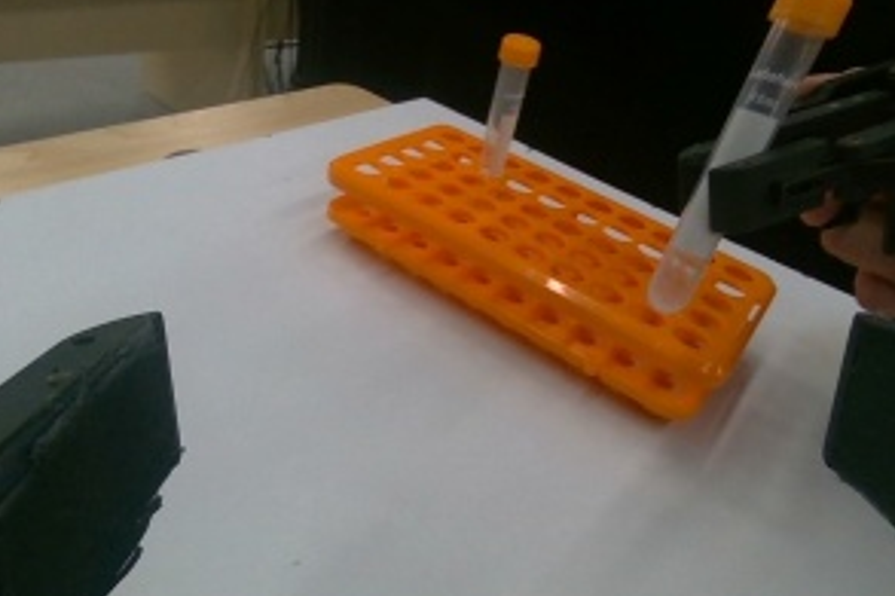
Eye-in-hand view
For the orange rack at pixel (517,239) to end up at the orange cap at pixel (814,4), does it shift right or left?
right
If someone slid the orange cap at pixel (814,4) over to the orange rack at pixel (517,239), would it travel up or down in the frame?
down
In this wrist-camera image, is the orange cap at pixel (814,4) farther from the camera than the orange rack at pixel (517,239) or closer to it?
closer
